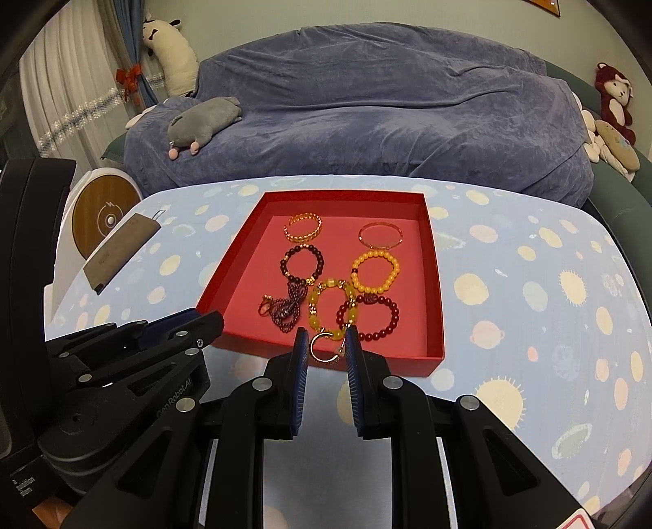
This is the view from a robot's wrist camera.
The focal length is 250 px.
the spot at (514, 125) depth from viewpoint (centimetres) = 70.3
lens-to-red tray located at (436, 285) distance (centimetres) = 23.1
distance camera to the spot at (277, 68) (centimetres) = 98.1
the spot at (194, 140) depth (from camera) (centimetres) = 89.9
